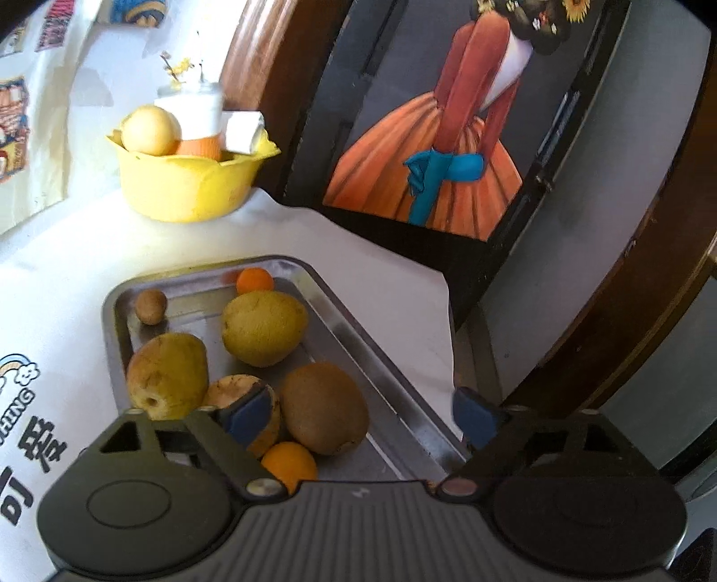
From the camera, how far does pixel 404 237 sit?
0.91m

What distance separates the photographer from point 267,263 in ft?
1.04

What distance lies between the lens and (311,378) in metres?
0.19

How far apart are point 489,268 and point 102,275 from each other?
1.17 metres

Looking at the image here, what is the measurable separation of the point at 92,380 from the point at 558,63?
3.807 ft

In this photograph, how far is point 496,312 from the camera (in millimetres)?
1371

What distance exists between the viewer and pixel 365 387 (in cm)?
25.8

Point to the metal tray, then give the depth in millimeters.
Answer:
(378,367), 265 millimeters

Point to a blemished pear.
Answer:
[233, 392]

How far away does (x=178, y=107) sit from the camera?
252 mm

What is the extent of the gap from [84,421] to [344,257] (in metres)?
0.34

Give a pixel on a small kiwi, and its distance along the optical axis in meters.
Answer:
(151,306), 0.217 meters

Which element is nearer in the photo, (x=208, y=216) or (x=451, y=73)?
(x=208, y=216)

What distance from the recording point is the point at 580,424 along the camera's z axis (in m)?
0.08

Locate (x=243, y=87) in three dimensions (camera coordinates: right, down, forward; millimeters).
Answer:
(-164, -313, 365)

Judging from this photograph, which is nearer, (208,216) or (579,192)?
(208,216)

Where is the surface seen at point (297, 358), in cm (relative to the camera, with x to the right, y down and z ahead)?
(-5.0, 3.7, 25.8)

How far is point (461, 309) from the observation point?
1272mm

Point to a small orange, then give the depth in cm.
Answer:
[289,464], 16.3 cm

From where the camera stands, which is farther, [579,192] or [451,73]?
[579,192]

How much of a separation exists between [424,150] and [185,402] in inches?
29.96
